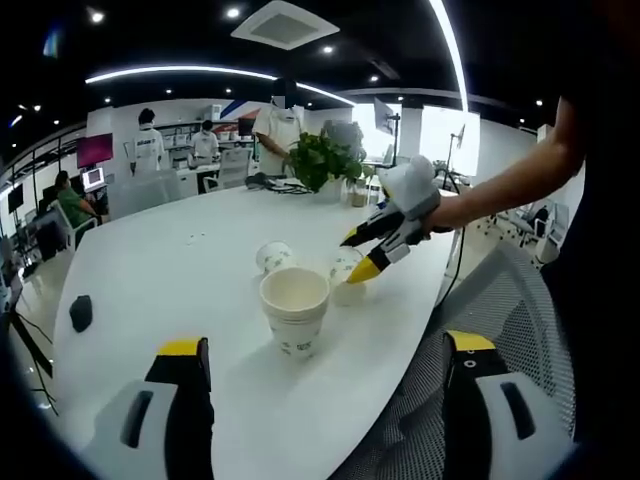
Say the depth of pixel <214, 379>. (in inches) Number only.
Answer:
7.4
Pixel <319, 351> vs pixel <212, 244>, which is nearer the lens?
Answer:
pixel <319, 351>
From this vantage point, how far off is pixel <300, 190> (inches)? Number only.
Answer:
45.1
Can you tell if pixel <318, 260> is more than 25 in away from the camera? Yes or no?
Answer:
No.
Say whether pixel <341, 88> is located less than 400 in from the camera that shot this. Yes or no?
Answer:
Yes.
